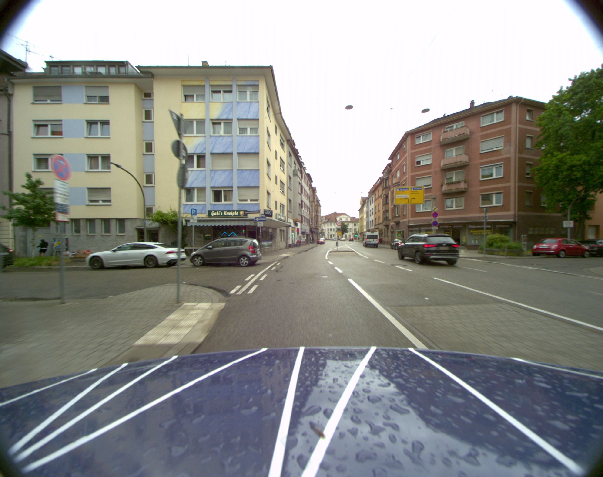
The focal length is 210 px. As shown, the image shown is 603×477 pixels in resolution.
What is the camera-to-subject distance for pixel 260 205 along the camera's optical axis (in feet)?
56.2

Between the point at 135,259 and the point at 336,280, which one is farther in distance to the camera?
the point at 135,259

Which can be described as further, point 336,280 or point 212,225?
point 212,225

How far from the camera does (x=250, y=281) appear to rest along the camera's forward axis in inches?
320

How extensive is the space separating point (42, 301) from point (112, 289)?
1.54m

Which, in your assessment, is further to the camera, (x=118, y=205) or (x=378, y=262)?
(x=118, y=205)

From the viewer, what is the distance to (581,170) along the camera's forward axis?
18641 mm

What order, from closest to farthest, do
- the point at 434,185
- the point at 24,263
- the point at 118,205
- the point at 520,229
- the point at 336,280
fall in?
the point at 336,280, the point at 24,263, the point at 118,205, the point at 520,229, the point at 434,185

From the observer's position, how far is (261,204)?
1711 cm

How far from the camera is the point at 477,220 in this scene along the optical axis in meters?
25.6

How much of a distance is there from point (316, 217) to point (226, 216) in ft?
164

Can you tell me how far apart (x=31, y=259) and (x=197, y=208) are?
9.01 metres

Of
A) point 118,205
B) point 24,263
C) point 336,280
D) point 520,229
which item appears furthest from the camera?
point 520,229

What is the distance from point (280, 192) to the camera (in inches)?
981

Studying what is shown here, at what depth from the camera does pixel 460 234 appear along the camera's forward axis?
30.6 m

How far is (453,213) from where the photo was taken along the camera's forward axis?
2710 cm

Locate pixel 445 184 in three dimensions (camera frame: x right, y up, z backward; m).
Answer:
(18.68, 7.40, -27.67)

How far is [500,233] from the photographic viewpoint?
79.0 ft

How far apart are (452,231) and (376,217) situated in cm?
3084

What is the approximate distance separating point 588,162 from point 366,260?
21238 millimetres

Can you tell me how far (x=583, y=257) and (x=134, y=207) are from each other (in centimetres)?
3515

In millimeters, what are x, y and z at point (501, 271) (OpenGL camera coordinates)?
(10469, -1623, -11161)

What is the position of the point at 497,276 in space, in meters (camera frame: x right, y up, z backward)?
(8.99, -1.63, -9.77)
